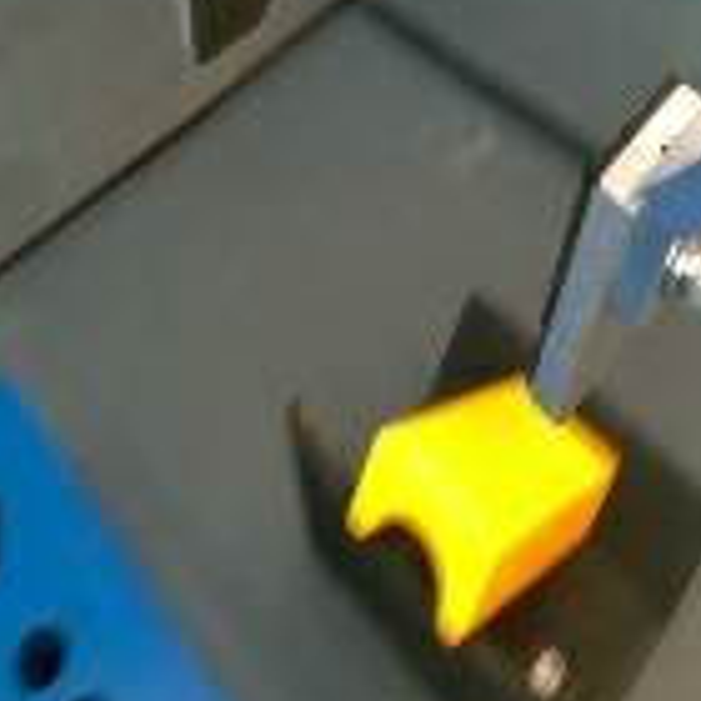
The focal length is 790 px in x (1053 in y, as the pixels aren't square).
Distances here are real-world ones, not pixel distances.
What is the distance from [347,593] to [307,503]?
36 millimetres

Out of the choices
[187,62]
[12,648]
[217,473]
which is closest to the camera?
[12,648]

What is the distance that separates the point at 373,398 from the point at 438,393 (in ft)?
0.10

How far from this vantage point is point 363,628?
313mm

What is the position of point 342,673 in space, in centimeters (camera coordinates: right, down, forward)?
(-0.3, 9.3, 30.4)

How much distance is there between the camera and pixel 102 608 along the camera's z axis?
10.56 inches

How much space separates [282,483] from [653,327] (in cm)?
18.3

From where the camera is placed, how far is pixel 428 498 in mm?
240

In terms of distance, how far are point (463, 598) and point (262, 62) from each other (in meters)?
0.33

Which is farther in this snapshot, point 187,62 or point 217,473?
point 187,62

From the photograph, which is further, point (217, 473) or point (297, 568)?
point (217, 473)

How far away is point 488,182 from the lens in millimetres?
429

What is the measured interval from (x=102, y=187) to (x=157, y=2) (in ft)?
0.29

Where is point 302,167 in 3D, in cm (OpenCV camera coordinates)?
(-2.7, -7.8, 44.4)

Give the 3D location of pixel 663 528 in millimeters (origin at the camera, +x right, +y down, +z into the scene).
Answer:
(118, 50, 299)

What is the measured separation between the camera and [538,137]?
44.3 centimetres

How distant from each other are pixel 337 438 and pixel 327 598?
0.06 meters

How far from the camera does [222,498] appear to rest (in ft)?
1.13

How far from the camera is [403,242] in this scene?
1.348 feet

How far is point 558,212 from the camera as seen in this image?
1.360 feet

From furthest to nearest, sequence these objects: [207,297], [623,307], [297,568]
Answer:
[207,297]
[297,568]
[623,307]

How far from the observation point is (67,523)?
28.5cm
